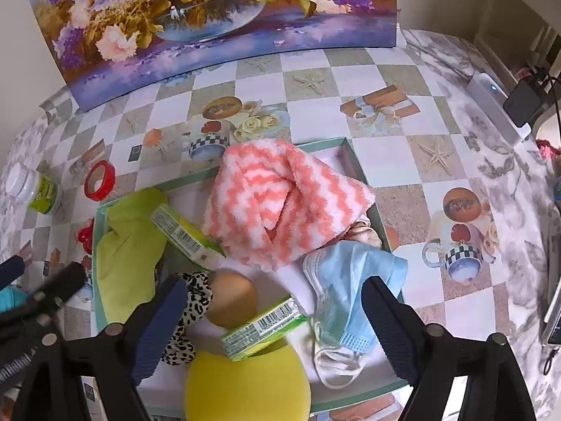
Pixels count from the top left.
Would you mind estimating how wide the fluffy pink-and-white towel is in centimetres? Tell me briefly.
I'd put it at 10.1 cm.
Let me know the depth of the fluffy pink-and-white towel. In centimetres, please. Tell me briefly.
21.4 cm or so.
What's the camera depth reading for the lime-green soft cloth in centimetres? Tell me briefly.
Looks like 21.9 cm.
